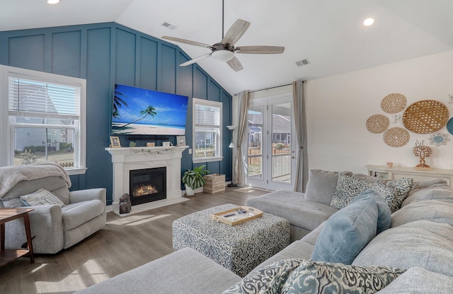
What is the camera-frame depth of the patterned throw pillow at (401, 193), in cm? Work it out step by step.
Edge pixels: (397, 179), (397, 209)
Physical size parallel to the image plane ≈ 30.4 cm
Apparent size = 209 - 179 = 30 px
Focal length ≈ 220 px
Distance from the camera = focal length * physical size / apparent size = 220 * 30.4 / 30 = 222.9 cm
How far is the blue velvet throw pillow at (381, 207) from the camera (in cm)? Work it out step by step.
Edge pixels: (362, 191), (389, 228)
Physical size parallel to the image plane ≈ 28.7 cm
Apparent size = sqrt((389 - 362)^2 + (228 - 191)^2) = 46 px
Distance from the camera = focal length * physical size / apparent size = 220 * 28.7 / 46 = 137.3 cm
